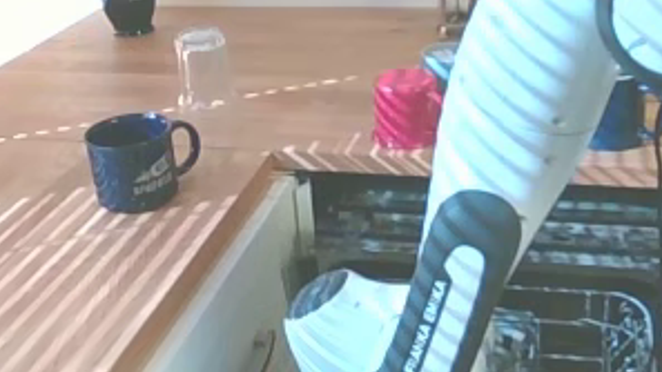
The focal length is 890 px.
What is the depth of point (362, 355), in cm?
77.3
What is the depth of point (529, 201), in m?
0.619
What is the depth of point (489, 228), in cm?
61.2
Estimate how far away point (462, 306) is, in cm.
63.2
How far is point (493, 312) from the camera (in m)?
0.631
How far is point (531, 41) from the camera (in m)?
0.591
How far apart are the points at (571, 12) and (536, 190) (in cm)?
12.7
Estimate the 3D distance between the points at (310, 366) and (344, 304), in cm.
6.5
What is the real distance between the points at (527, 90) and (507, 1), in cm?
6.2
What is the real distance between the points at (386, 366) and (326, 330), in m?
0.103
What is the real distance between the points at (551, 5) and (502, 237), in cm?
16.1
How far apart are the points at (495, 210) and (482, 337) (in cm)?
9.8
